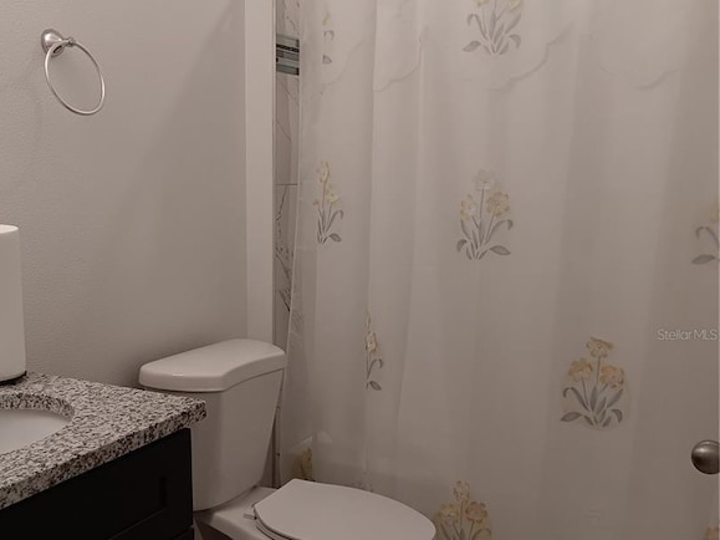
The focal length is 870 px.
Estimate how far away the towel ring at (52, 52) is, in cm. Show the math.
Edges: (48, 29), (91, 116)
Real span ≈ 19.9 cm
Span in the image = √((91 − 48)² + (116 − 29)²) = 97 px
Distance = focal length × real span / span in the image = 870 × 19.9 / 97 = 178.5 cm
